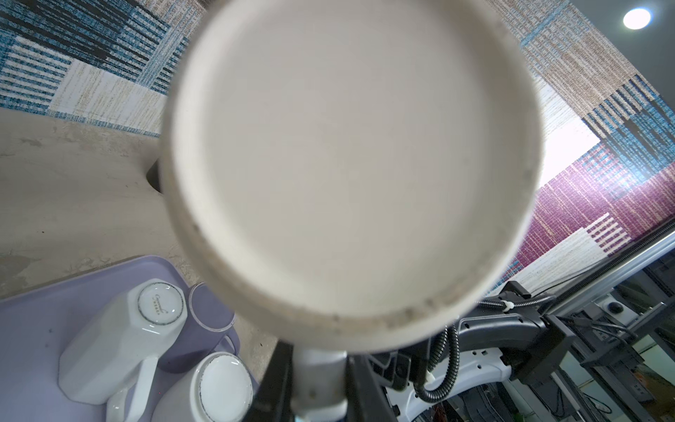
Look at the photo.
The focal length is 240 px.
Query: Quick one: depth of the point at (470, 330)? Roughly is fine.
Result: approx. 31 centimeters
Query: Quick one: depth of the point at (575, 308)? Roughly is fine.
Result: approx. 59 centimeters
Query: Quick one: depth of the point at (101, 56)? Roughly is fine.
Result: approx. 45 centimeters
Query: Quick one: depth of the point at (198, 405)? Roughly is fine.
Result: approx. 25 centimeters
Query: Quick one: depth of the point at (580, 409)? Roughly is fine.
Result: approx. 47 centimeters
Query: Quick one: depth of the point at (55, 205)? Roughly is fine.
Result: approx. 34 centimeters
